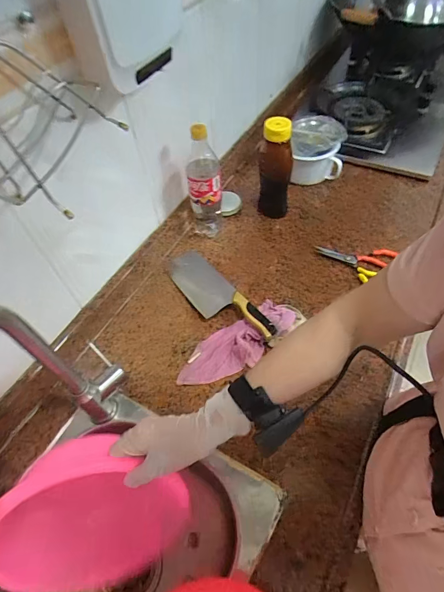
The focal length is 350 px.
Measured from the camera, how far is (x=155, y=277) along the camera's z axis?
748 millimetres

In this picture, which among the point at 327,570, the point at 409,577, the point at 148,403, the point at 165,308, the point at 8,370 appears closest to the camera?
the point at 409,577

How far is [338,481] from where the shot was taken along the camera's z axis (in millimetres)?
508

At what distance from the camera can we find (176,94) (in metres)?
1.059

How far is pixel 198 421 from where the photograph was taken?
1.366 feet

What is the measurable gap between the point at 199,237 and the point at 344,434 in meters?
0.506

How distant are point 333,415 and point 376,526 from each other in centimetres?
18.3

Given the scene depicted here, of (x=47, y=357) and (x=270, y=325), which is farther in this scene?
(x=270, y=325)

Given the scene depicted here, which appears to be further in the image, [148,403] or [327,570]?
[148,403]

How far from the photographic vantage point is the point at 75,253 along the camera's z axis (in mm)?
738

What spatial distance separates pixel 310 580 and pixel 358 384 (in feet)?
0.937

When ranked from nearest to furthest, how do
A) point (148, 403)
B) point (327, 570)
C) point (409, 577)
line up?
point (409, 577) → point (327, 570) → point (148, 403)

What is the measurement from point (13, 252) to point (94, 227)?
24.3cm

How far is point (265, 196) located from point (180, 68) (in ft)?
1.472

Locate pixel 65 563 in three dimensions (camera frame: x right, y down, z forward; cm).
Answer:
(-21.9, 37.3, 48.3)

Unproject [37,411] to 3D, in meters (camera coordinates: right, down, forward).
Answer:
(-0.318, 0.198, 0.594)

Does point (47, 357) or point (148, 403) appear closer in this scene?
point (47, 357)

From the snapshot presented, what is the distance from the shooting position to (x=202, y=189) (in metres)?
0.691

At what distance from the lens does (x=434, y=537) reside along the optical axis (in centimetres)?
31.7

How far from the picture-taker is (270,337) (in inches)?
24.05

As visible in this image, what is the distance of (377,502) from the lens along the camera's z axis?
397mm

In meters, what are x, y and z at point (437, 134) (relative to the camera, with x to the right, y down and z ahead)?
(0.759, -0.568, 1.217)

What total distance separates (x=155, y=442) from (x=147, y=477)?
0.137 feet
